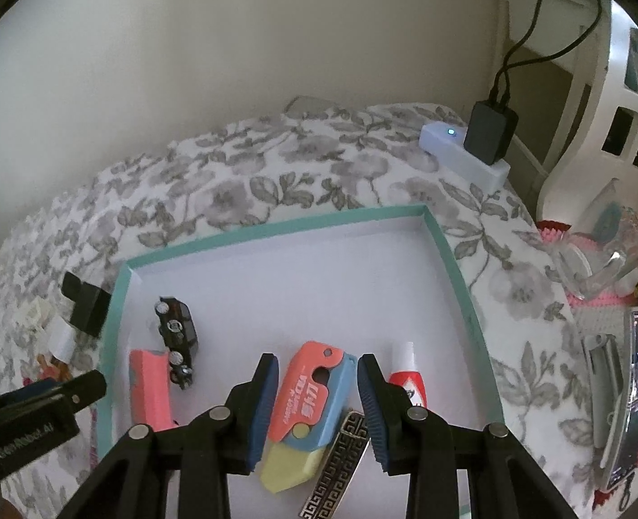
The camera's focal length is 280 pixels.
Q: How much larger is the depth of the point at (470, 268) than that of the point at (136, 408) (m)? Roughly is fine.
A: roughly 0.08 meters
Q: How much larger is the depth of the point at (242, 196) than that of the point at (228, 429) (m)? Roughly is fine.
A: roughly 0.23 meters
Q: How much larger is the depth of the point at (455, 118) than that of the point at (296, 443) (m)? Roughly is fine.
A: roughly 0.24 meters
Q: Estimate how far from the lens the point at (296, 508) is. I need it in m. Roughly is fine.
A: roughly 0.12 meters
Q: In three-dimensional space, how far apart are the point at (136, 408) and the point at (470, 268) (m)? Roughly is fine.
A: roughly 0.28 meters
